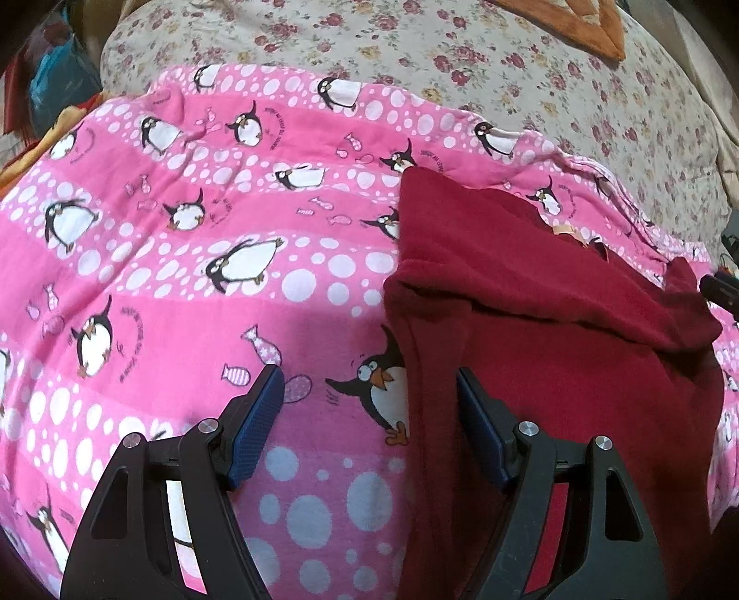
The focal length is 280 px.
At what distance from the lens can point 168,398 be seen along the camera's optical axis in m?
0.104

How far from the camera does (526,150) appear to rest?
0.819 feet

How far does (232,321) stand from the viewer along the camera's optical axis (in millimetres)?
133

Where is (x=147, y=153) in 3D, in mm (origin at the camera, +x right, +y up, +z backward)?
(-215, 148, -190)

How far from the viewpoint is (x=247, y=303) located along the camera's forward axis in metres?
0.140

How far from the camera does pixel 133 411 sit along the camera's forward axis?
97mm

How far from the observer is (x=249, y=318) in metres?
0.135

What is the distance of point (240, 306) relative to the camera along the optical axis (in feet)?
0.456

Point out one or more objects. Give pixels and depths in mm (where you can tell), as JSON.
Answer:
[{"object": "pink penguin blanket", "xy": [184, 230], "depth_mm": 194}, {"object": "cream floral bedsheet", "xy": [462, 69], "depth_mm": 248}, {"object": "tan label", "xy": [568, 230], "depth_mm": 253}, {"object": "orange mat", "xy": [577, 23]}, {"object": "dark red garment", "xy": [554, 323], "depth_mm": 141}]

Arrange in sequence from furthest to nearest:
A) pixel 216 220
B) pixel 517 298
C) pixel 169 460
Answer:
pixel 216 220, pixel 517 298, pixel 169 460

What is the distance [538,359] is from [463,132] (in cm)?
25.3

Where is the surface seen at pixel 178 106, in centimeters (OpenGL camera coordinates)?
(-22.6, 23.6, -22.6)

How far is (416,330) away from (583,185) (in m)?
0.342

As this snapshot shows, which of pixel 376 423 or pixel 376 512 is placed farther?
pixel 376 423

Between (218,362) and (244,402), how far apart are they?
0.131 feet

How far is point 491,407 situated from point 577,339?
0.323 ft

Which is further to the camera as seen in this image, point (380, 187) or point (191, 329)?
point (380, 187)

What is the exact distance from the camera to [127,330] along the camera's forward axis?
0.419 feet
